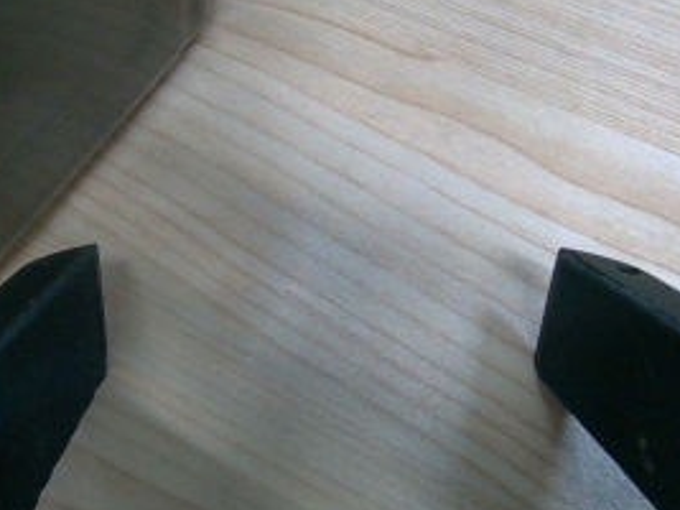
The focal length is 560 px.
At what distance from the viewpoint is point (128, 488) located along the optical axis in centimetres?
8.7

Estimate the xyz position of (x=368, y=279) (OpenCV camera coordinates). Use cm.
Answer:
(0.5, 0.5, 11.0)

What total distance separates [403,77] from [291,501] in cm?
9.8

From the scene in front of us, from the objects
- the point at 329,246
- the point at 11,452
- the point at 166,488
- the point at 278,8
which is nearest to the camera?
the point at 11,452

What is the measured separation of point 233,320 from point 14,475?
48 mm

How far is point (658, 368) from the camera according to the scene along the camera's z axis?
0.239ft

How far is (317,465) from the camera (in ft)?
0.305

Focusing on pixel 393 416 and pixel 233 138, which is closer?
pixel 393 416

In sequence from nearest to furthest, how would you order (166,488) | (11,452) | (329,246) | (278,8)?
(11,452) → (166,488) → (329,246) → (278,8)

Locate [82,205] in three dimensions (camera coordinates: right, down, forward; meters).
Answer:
(-0.054, -0.011, 0.111)

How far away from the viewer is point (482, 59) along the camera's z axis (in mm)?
142

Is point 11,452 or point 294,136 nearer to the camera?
point 11,452

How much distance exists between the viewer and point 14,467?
0.199ft

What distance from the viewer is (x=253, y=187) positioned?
117 mm

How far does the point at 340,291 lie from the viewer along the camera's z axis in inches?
4.27

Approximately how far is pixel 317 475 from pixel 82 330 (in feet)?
0.147

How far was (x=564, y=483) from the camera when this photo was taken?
0.097 m

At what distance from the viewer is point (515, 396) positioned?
10.3 cm

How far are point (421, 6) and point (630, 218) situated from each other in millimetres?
74

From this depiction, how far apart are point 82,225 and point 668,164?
128mm

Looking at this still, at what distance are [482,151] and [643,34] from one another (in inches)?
2.40

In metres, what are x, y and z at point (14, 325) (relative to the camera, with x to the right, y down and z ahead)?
(-0.039, 0.008, 0.062)

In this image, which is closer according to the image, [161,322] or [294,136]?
[161,322]
